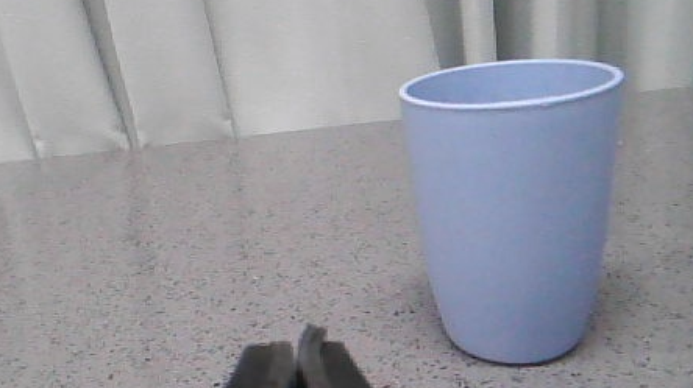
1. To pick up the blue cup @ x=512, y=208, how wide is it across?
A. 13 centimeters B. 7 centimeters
B. 7 centimeters
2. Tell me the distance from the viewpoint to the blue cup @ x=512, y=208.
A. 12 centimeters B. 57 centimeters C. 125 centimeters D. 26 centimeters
D. 26 centimeters
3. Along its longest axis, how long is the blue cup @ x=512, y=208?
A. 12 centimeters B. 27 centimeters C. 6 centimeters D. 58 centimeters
A. 12 centimeters
